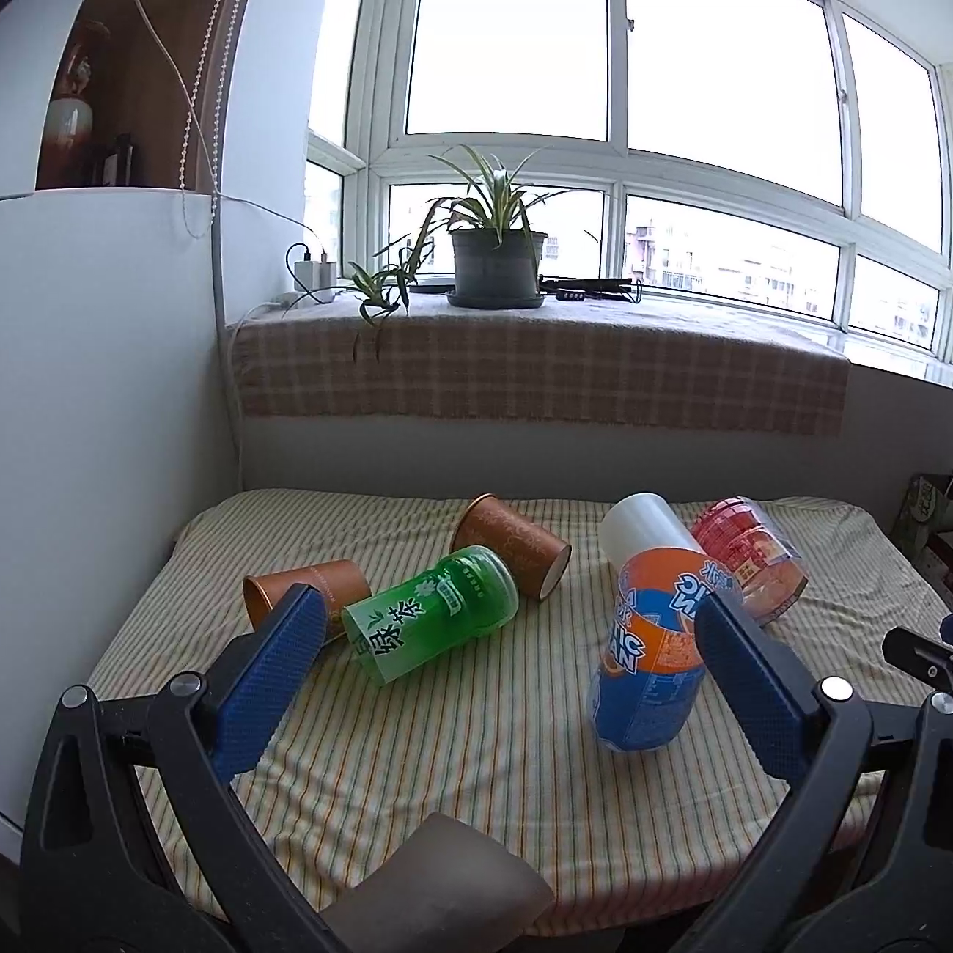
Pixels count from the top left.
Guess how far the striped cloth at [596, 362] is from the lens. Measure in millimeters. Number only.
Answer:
552
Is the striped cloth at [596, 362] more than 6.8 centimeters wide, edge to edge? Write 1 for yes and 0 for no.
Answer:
1
